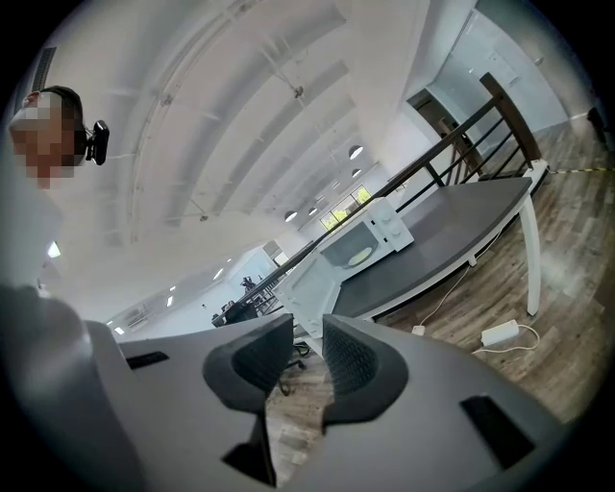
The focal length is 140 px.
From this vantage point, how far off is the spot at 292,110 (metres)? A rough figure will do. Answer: 2.68 m
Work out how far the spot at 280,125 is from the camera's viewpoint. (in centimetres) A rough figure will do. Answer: 292 cm
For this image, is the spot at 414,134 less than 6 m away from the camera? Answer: yep
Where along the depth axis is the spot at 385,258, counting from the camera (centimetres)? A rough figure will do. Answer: 66 cm
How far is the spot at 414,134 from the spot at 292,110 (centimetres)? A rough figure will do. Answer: 315 cm
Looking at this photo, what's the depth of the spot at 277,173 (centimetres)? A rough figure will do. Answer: 450 cm
